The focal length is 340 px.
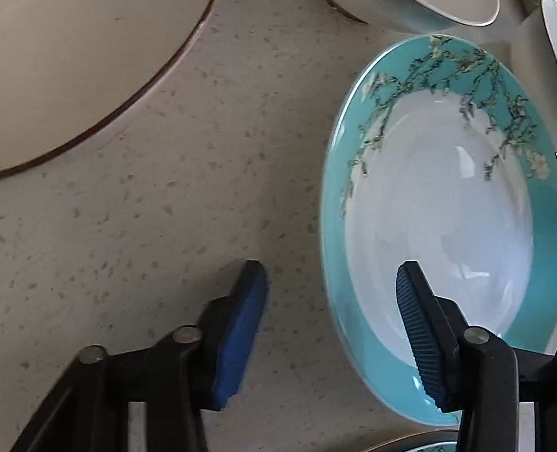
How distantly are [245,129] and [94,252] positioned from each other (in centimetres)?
7.3

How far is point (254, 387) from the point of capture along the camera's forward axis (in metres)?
0.12

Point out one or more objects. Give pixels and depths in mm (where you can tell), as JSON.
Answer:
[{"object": "large teal-rimmed plate", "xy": [446, 217], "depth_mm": 158}, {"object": "speckled counter", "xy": [96, 250], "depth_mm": 107}, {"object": "brown-rimmed bowl", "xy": [47, 10]}]

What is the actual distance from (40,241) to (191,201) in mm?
59

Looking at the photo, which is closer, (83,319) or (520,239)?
(83,319)

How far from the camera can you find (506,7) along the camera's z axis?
231 mm

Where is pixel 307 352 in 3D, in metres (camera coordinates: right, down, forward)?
(0.011, 0.051, 0.132)

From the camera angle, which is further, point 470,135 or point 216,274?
point 470,135

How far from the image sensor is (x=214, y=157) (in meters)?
0.12

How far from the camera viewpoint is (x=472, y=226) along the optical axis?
0.539ft

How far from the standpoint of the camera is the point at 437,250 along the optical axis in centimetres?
15.3

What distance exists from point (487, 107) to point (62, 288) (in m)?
0.23

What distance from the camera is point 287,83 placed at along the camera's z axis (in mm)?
138

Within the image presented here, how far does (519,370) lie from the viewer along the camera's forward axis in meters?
0.06

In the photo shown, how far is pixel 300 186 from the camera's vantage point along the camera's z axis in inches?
5.38

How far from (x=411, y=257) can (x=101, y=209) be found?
12.9 cm

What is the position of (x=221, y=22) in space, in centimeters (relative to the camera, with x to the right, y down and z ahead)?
(-2.8, -8.7, 12.9)
